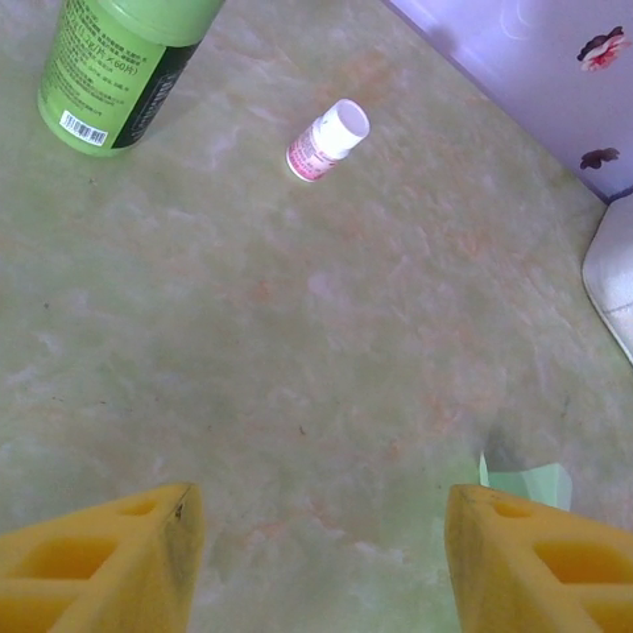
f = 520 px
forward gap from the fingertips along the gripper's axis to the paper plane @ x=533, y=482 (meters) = 0.209
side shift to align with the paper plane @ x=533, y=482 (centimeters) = right 15.5
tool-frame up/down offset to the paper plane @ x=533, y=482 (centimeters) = down 22.3
